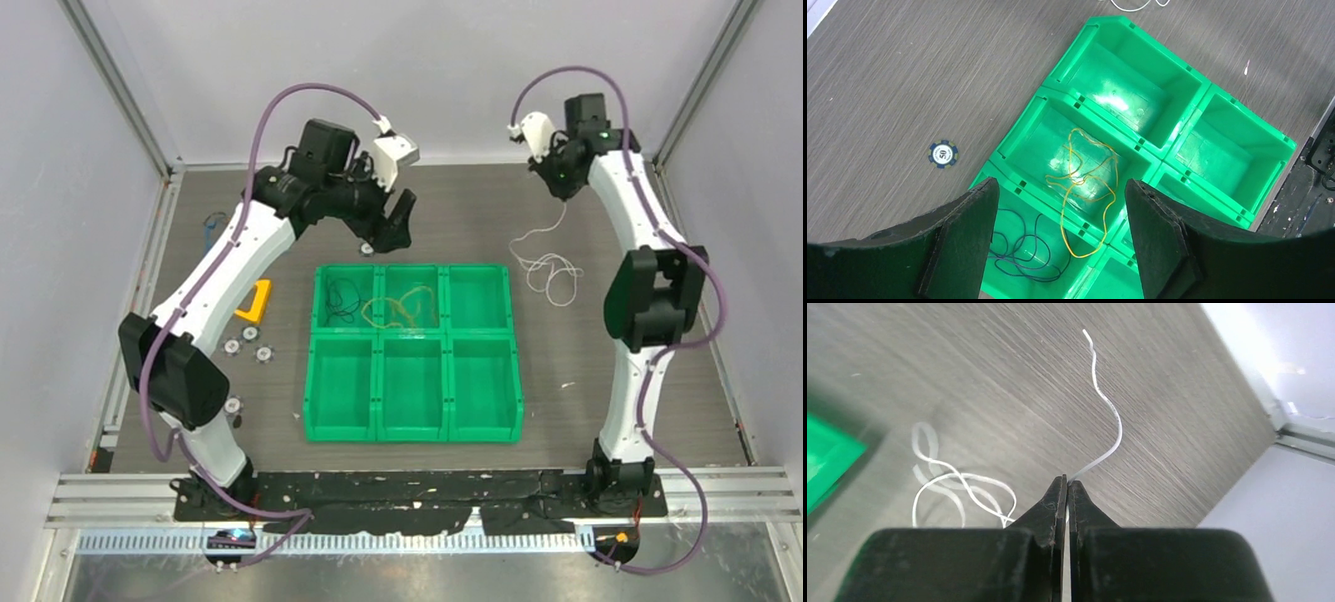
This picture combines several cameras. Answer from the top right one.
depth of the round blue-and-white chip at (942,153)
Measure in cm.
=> About 37.6 cm.
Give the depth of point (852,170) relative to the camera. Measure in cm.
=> Roughly 36.5 cm from the viewpoint.
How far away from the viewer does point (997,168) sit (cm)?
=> Depth: 33.2 cm.
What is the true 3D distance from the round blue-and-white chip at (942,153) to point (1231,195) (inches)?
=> About 17.2 in.
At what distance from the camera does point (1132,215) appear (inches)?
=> I'd say 5.4 in.
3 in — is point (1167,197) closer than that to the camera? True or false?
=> False.
